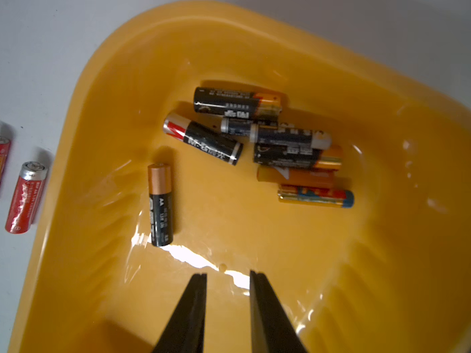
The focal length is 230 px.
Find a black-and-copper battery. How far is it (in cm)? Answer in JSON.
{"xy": [161, 210], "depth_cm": 13.9}
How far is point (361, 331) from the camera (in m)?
0.123
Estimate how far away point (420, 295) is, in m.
0.098
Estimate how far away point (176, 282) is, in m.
0.159
